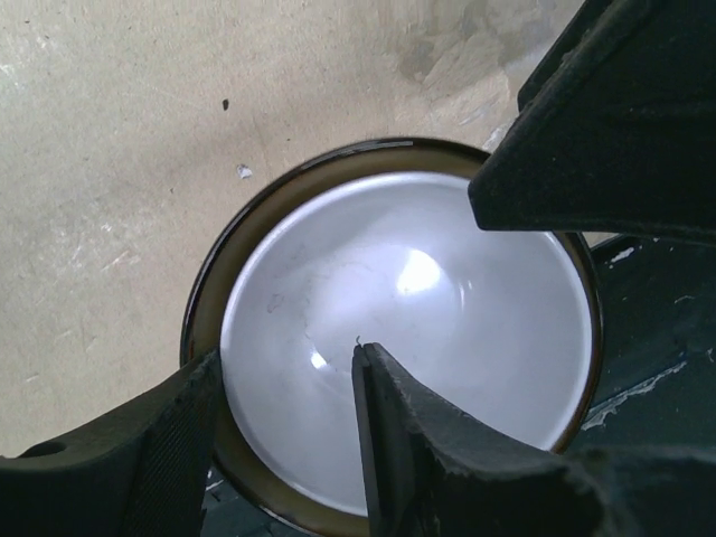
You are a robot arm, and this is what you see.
Ranking pixel [410, 52] and pixel [545, 157] by distance from the camera, which comes out farther?
Answer: pixel [410, 52]
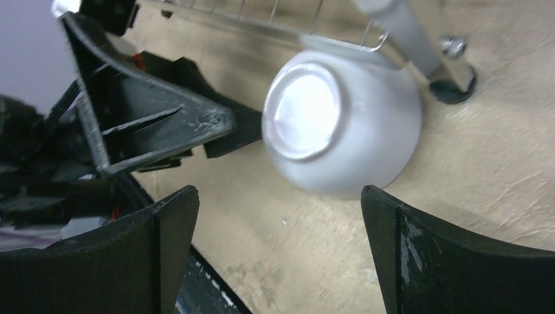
Ranking pixel [179, 168] and pixel [104, 139] by distance from the camera, which comes out farther?
Answer: pixel [179, 168]
